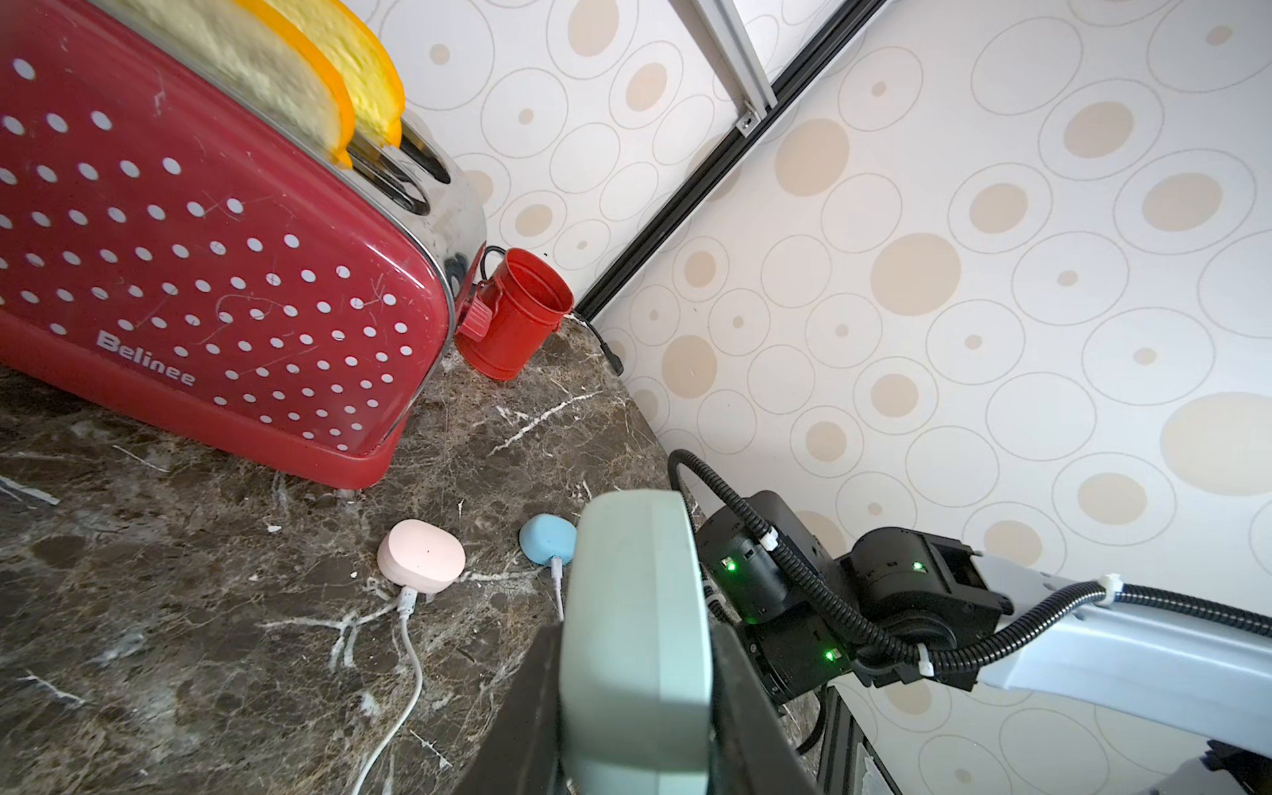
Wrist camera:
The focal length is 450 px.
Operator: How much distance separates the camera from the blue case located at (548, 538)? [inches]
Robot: 16.4 in
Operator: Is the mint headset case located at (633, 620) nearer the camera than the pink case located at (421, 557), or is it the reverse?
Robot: the mint headset case
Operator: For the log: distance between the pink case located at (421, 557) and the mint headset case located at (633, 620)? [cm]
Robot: 29.4 cm
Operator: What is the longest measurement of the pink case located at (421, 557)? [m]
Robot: 0.059 m
